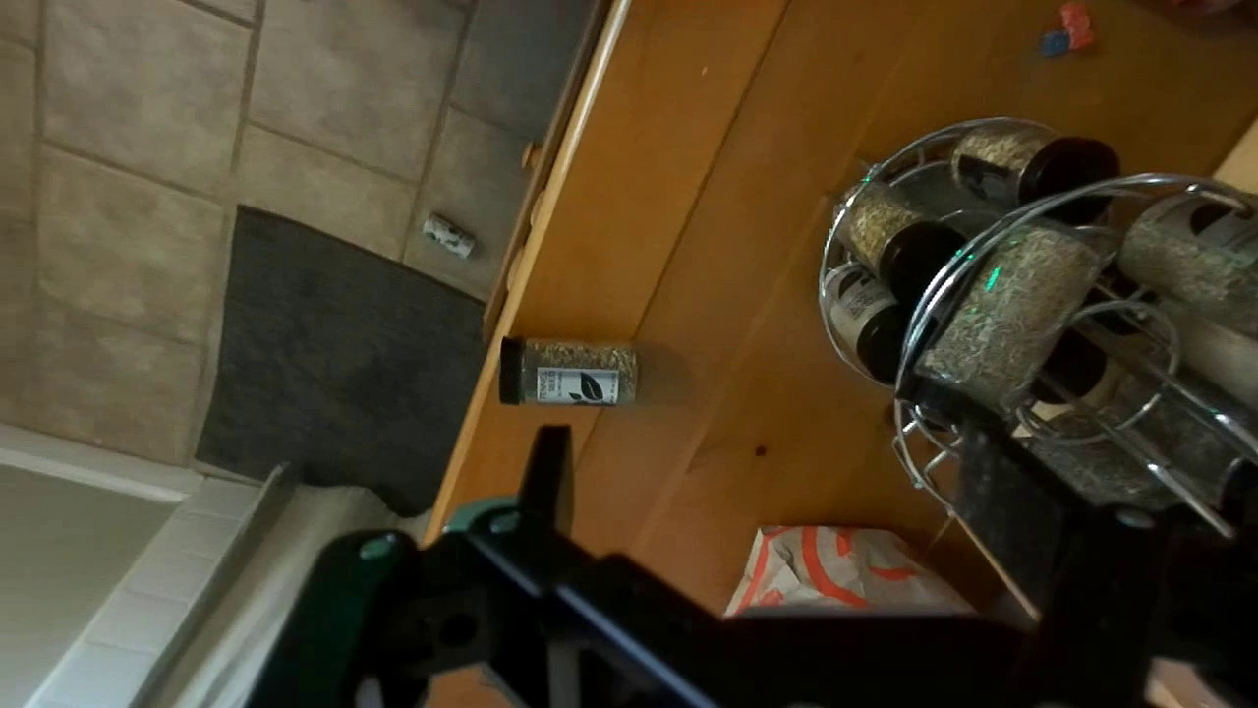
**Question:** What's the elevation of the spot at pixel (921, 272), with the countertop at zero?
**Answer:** It's 11.3 cm up.

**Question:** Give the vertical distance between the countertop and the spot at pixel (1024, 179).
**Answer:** It's 8.8 cm up.

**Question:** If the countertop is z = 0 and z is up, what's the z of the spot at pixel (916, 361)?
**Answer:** It's 17.6 cm up.

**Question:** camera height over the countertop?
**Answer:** The camera is at 44.3 cm.

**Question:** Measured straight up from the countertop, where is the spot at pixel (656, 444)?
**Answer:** It's 0.0 cm up.

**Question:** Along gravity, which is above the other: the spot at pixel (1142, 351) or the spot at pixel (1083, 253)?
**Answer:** The spot at pixel (1083, 253) is higher.

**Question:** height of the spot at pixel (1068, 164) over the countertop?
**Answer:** Its height is 9.6 cm.

